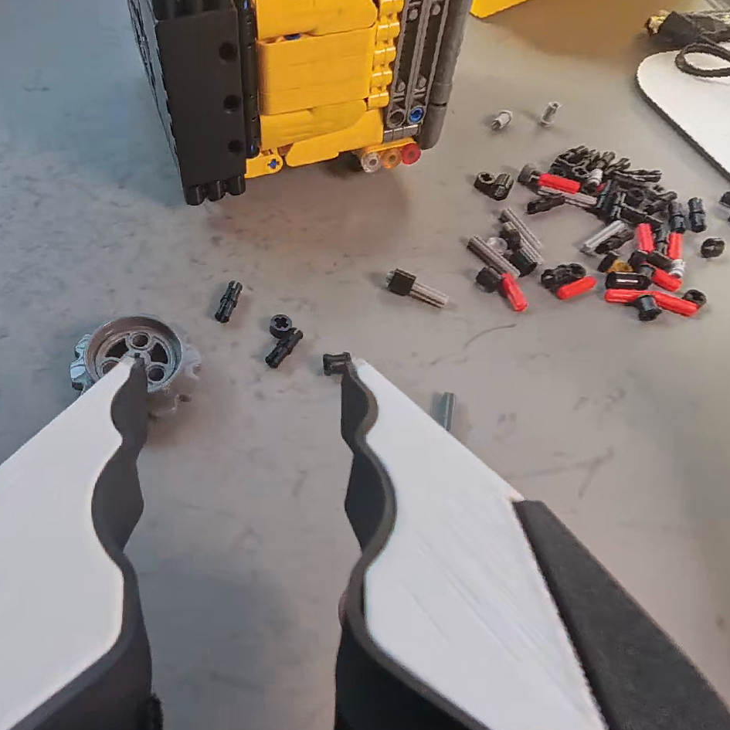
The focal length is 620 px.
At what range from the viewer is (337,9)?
207 millimetres

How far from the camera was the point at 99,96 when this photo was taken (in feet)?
0.880

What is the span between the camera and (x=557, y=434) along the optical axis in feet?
0.710

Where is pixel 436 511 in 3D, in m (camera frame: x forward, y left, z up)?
(0.092, -0.009, -0.022)

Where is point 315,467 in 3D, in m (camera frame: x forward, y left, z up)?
(0.188, 0.017, -0.033)

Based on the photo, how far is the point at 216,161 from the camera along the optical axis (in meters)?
0.221

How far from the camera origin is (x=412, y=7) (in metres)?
0.219

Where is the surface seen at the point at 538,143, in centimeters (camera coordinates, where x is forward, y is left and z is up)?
(31.1, -7.2, 9.6)

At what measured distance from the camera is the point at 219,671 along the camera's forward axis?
0.147 m

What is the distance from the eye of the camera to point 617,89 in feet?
1.148

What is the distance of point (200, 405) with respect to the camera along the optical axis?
0.626 feet

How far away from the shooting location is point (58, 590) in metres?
0.069
